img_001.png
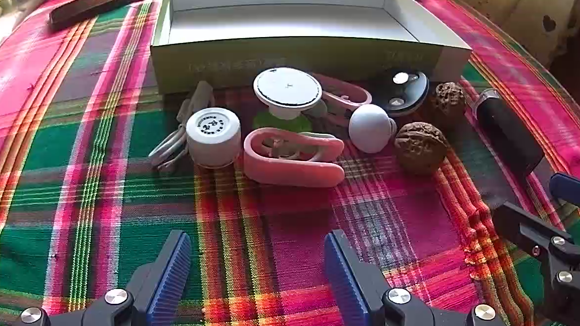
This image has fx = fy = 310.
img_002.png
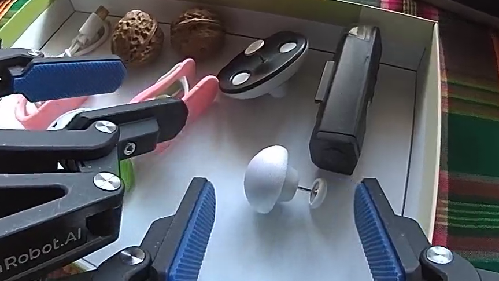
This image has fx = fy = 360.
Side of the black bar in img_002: right.
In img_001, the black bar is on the left.
